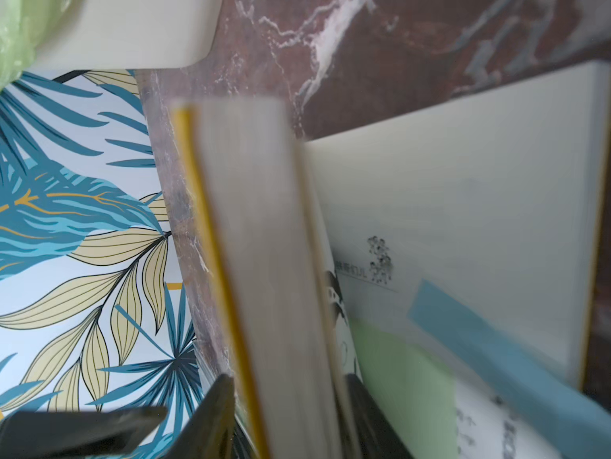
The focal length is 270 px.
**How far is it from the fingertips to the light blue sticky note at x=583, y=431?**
The fingertips are 8.2 cm from the light blue sticky note at x=583, y=431.

